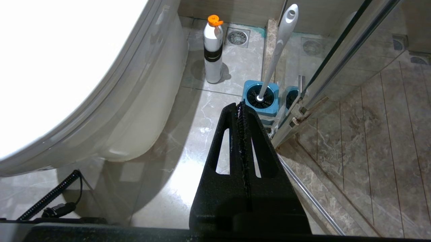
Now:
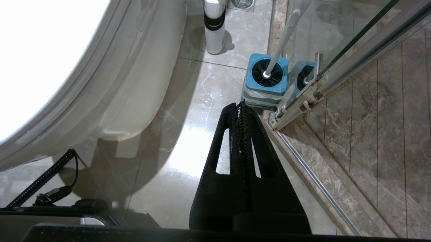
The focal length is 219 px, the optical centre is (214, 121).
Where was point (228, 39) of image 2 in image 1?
[225, 70]
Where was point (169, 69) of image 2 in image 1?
[172, 96]
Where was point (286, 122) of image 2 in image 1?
[279, 139]
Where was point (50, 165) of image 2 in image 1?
[55, 185]
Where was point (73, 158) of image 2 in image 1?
[78, 178]
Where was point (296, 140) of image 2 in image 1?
[290, 160]
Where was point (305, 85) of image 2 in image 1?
[292, 103]
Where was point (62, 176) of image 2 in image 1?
[65, 197]
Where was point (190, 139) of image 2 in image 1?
[191, 161]
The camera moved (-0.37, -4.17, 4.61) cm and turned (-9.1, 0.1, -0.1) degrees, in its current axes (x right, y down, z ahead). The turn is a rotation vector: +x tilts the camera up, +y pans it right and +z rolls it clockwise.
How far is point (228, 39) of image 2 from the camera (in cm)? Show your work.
Same point in image 1: (225, 70)
Lens distortion: small
Corrected for the turn = (225, 70) rotated by (9.1, -0.1, 0.1) degrees = (225, 32)
Disparity in y = 32 − 39 = -7 px, too small to triangulate
Depth ≈ 74.2 cm
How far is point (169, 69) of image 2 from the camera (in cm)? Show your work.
Same point in image 1: (172, 96)
Lens distortion: small
Corrected for the turn = (172, 96) rotated by (9.1, -0.1, 0.1) degrees = (170, 60)
Disparity in y = 60 − 69 = -9 px, too small to triangulate
Depth ≈ 69.6 cm
